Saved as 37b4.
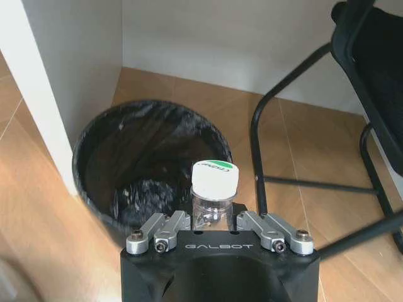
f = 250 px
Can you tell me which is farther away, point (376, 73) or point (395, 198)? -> point (395, 198)
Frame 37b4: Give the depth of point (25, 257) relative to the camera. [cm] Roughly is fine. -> 55
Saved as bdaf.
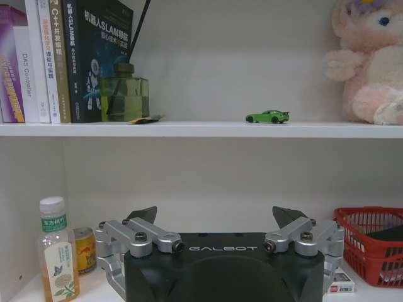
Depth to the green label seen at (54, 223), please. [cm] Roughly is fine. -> 45
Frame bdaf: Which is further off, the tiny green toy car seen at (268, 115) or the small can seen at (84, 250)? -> small can
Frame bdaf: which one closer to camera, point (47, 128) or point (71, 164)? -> point (47, 128)
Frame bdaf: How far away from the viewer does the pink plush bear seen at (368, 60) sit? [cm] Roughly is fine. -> 51
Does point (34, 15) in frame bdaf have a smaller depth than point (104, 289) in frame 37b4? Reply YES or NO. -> YES.
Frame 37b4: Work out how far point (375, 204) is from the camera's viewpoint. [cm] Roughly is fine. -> 85
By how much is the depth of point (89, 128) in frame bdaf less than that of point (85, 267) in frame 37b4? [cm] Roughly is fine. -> 16
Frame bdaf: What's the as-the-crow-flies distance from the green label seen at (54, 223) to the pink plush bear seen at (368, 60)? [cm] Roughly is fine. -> 70
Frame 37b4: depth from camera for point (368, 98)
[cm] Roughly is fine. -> 46
